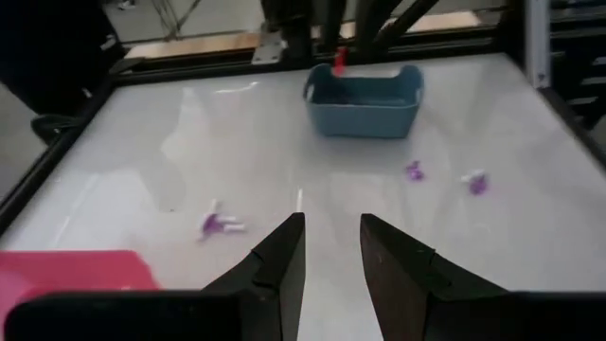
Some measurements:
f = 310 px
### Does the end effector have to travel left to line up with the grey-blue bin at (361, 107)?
no

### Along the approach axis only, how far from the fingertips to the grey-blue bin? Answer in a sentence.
It's 11.1 inches.

